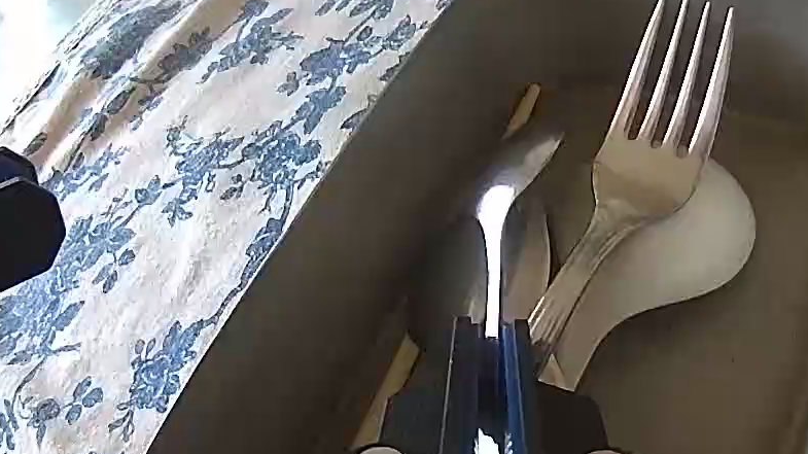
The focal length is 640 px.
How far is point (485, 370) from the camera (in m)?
0.11
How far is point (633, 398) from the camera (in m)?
0.15
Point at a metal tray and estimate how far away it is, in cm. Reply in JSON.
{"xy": [735, 388], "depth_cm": 14.5}
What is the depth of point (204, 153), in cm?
25.1
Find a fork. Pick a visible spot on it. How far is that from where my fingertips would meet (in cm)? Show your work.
Where the fingertips would meet: pixel (493, 359), depth ~ 12.9 cm
Fork: pixel (643, 174), depth ~ 15.2 cm
Forward = object depth - fingertip depth = 15.2 - 12.9 = 2.3 cm
Right of the fingertips ~ 3.7 cm
Down from the fingertips ~ -3.9 cm
Straight-line distance = sqrt(forward**2 + right**2 + down**2) = sqrt(2.3**2 + 3.7**2 + (-3.9)**2) = 5.8 cm
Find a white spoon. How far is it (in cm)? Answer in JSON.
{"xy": [689, 253], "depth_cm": 14.8}
